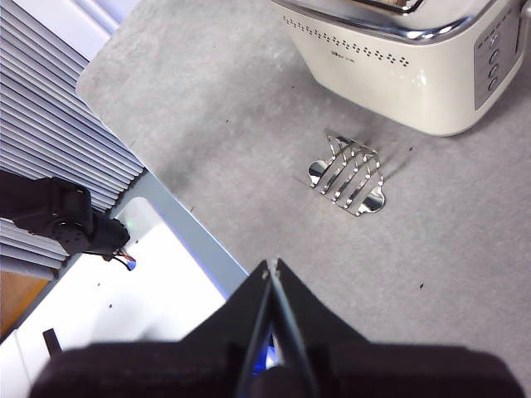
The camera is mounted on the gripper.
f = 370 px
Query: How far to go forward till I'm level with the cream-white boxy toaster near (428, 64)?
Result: 9.4 in from the fingertips.
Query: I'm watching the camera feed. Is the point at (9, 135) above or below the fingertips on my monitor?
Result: In the shot, the point at (9, 135) is above the fingertips.
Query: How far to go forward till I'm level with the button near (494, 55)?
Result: 10.2 in from the fingertips.
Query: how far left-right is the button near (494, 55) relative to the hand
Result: Close to 7.9 in right.
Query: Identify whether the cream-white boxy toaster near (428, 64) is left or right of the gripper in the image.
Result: Right, that's it.
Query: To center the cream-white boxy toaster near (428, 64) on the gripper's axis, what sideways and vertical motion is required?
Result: Move 5.3 in right and 2.5 in up.
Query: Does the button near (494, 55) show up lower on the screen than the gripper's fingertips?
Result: No.
